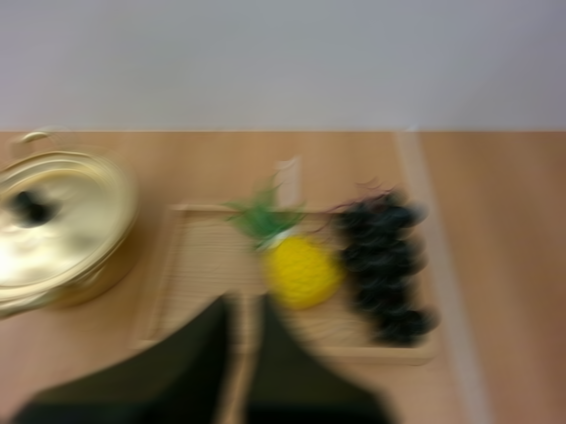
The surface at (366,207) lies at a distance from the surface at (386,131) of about 19 cm.
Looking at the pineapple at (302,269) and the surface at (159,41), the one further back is the surface at (159,41).
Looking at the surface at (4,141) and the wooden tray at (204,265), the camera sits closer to the wooden tray at (204,265).
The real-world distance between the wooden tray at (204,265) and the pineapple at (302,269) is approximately 12 cm.
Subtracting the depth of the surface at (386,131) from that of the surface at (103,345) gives -16 cm.
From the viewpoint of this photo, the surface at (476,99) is 44 cm away.
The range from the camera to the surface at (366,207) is 34 cm.
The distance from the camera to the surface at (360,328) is 32 cm.
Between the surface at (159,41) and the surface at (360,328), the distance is 38 cm.
